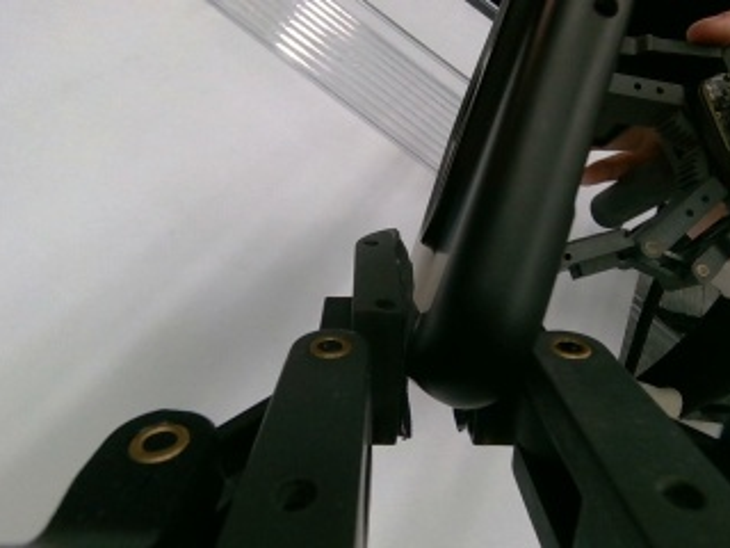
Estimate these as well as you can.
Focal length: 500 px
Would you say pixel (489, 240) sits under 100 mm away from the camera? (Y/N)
Y
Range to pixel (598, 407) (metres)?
0.063 m
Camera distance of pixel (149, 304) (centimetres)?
23.7 cm
